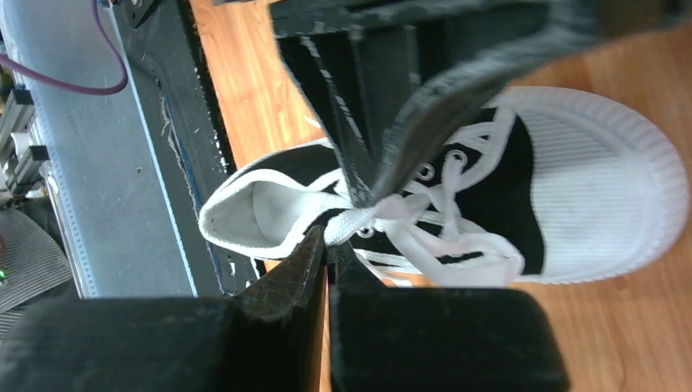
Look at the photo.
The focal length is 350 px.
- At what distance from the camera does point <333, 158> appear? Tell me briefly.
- 18.8 cm from the camera.
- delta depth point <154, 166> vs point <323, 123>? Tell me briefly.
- Something like 28.5 cm.
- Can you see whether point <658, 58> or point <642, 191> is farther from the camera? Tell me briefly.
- Probably point <658, 58>.
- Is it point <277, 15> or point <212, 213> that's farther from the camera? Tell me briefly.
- Point <212, 213> is deeper.
